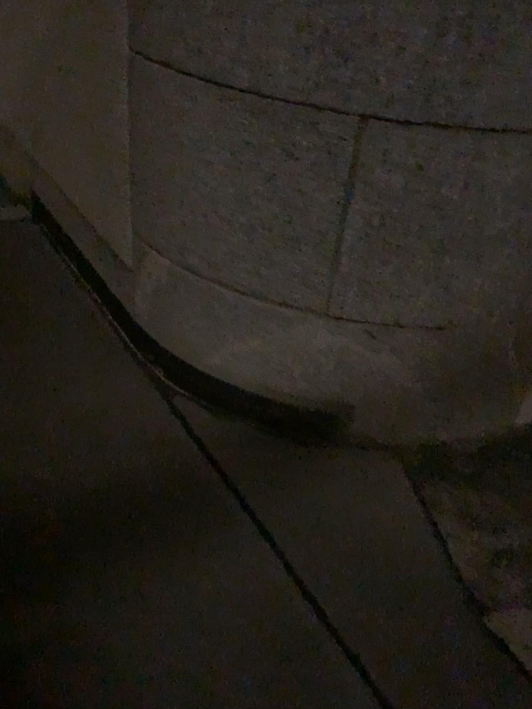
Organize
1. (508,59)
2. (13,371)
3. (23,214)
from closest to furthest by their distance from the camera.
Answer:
(508,59) < (13,371) < (23,214)

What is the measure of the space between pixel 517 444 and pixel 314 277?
0.90 metres

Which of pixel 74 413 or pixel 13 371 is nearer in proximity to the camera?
pixel 74 413

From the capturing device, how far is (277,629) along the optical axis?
4.73ft

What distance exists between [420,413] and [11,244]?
5.90ft

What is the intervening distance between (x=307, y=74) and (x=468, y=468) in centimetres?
120

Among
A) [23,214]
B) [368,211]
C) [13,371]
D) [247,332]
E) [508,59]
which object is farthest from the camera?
[23,214]

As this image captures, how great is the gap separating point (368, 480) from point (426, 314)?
0.50 meters

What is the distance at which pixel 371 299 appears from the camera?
63.6 inches

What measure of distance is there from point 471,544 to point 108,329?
4.48ft

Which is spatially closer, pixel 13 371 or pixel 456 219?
pixel 456 219

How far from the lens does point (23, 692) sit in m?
1.29

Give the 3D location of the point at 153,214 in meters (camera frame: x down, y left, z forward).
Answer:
(-0.40, 0.32, 1.79)

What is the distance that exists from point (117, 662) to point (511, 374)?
130 centimetres

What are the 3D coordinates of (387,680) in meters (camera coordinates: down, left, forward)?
(0.68, -0.25, 1.37)

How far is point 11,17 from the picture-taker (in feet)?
7.97

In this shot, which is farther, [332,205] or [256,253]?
[256,253]

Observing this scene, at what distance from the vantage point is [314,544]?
1623 mm

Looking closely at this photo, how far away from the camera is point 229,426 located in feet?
6.32

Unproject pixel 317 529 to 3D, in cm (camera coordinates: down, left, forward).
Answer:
(45, -13, 166)

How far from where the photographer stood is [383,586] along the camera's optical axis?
1.55 meters

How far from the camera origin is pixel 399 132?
136 centimetres

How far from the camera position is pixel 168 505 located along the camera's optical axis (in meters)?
1.68
